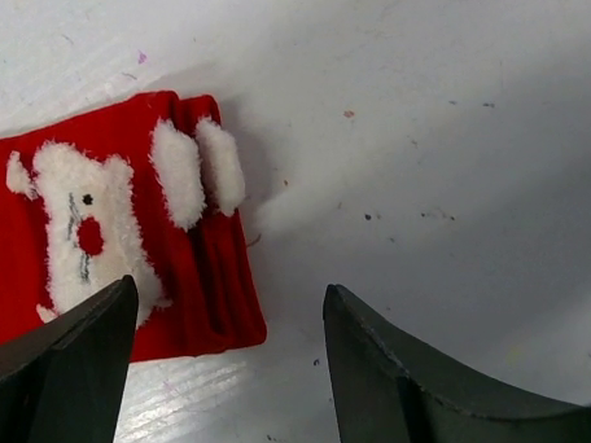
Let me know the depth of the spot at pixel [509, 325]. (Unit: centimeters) 15.7 centimeters.
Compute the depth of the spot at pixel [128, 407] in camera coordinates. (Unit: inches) 6.6 inches.
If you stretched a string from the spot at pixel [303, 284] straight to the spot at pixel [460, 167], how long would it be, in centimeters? 5.8 centimeters.
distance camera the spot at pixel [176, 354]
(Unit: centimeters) 15.5 centimeters.
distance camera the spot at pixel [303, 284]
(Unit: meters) 0.161 meters.
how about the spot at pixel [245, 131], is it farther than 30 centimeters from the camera No.
